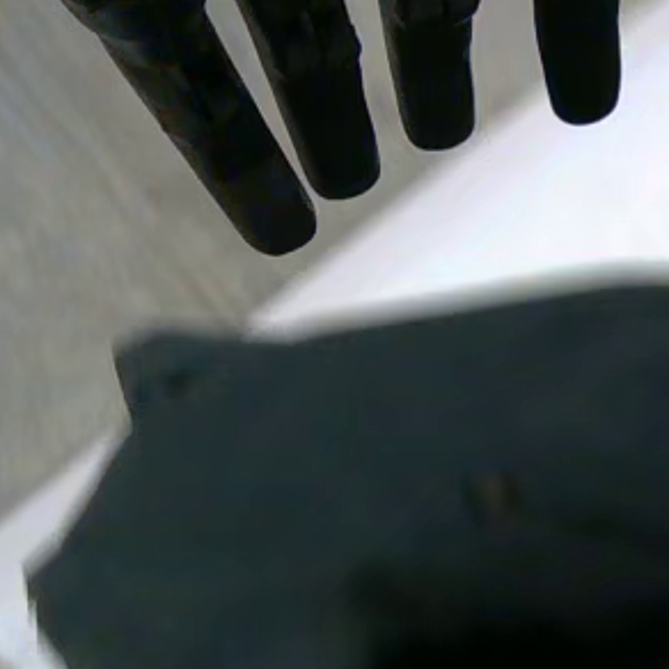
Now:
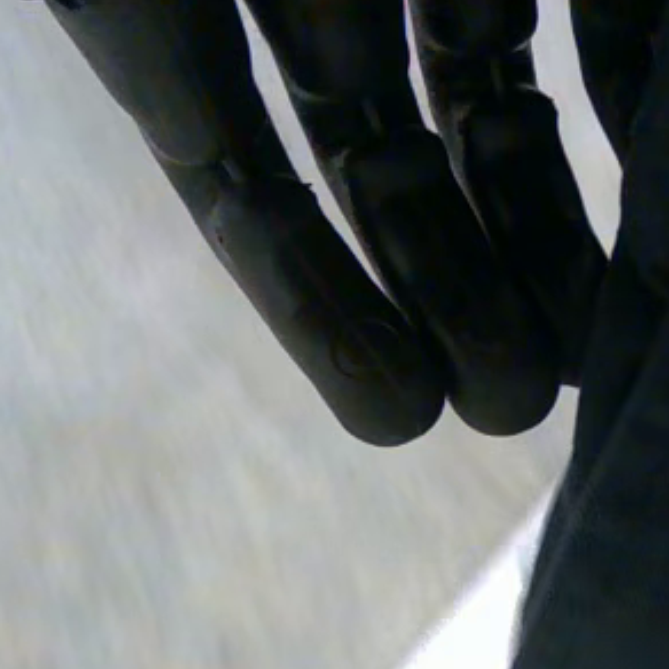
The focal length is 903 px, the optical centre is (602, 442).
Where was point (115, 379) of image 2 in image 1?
out of view
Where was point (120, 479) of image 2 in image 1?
out of view
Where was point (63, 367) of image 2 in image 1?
out of view
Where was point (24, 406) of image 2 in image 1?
out of view
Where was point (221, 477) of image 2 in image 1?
out of view
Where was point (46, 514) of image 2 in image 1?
out of view
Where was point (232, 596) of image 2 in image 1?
out of view
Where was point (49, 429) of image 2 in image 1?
out of view
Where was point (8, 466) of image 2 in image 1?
out of view
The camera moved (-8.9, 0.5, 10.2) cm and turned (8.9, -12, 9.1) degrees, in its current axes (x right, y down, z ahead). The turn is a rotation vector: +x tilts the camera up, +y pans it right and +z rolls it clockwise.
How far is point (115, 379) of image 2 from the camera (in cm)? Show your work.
Match in image 1: out of view, so can't triangulate
Estimated depth ≈ 54.4 cm
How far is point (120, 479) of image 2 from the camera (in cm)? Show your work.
Match in image 1: out of view, so can't triangulate
Estimated depth ≈ 54.2 cm
